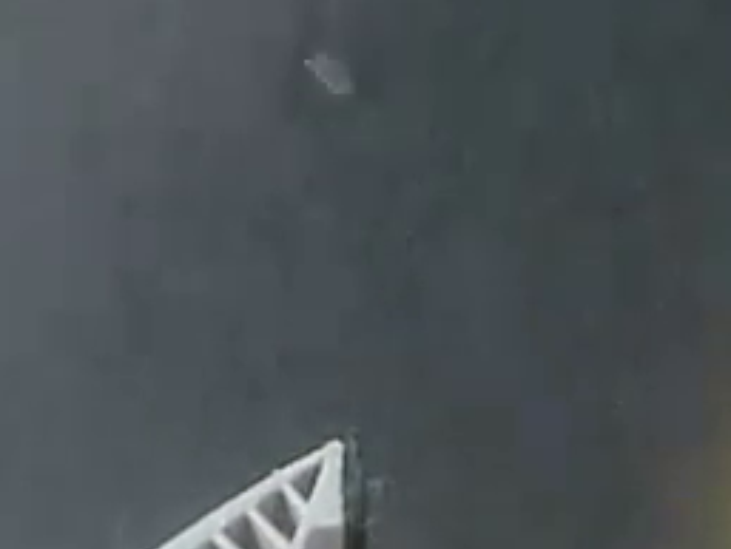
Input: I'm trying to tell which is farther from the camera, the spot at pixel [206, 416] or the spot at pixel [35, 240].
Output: the spot at pixel [35, 240]
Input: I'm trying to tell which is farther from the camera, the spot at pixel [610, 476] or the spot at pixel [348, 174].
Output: the spot at pixel [348, 174]
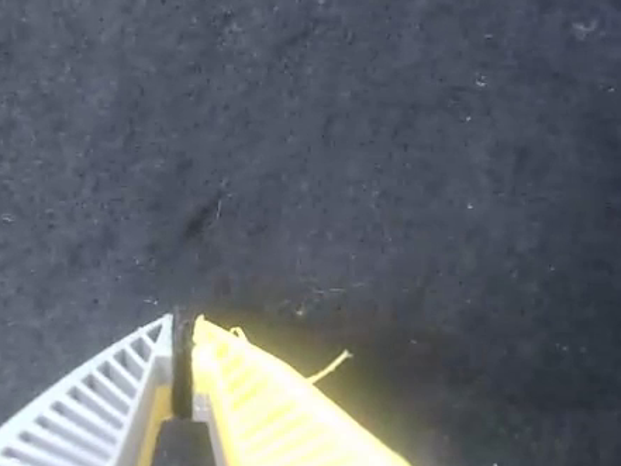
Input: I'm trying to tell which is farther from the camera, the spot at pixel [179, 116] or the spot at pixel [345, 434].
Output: the spot at pixel [179, 116]
